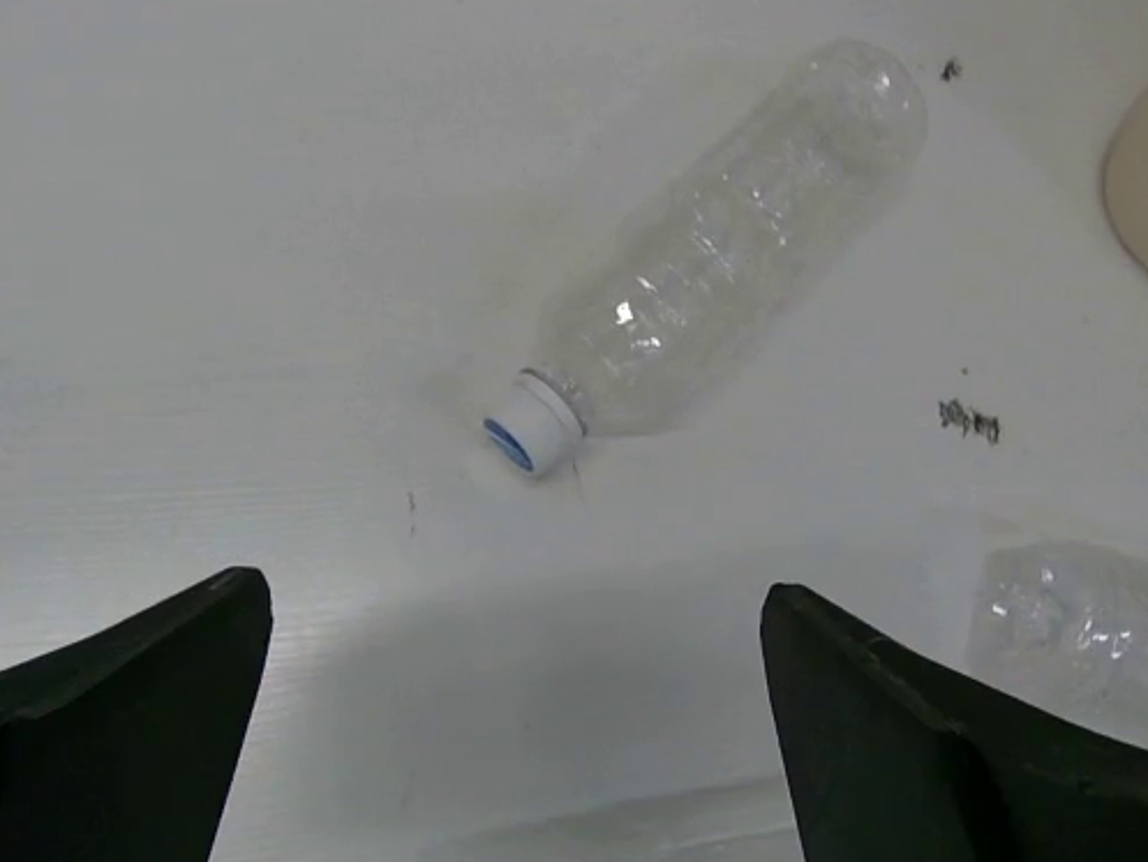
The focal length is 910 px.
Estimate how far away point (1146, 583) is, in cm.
38.6
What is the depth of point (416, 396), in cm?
34.5
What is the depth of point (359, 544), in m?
0.332
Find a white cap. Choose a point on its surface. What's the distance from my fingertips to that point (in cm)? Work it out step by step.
Where the fingertips would meet: pixel (510, 595), depth ≈ 14.9 cm
White cap: pixel (534, 428), depth ≈ 32.1 cm
Forward = object depth - fingertip depth = 32.1 - 14.9 = 17.2 cm
Right of the fingertips ≈ 0.2 cm
Down from the fingertips ≈ -4.0 cm
Distance = sqrt(forward^2 + right^2 + down^2) = sqrt(17.2^2 + 0.2^2 + (-4.0)^2) = 17.7 cm
